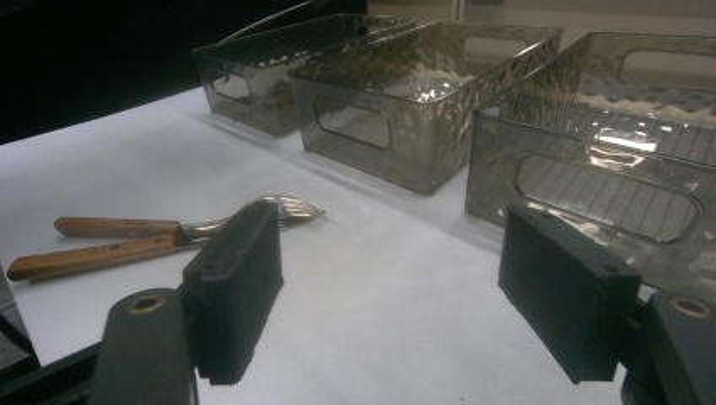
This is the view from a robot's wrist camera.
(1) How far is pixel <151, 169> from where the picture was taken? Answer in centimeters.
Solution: Looks like 35.9 centimeters.
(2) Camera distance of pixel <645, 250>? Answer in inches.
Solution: 7.5 inches, roughly.
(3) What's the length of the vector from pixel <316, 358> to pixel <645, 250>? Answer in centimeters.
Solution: 18.0 centimeters or so.
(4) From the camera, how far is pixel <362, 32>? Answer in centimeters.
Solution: Roughly 57.3 centimeters from the viewpoint.
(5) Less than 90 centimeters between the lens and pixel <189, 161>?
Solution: Yes
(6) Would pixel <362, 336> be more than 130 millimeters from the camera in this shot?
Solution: Yes
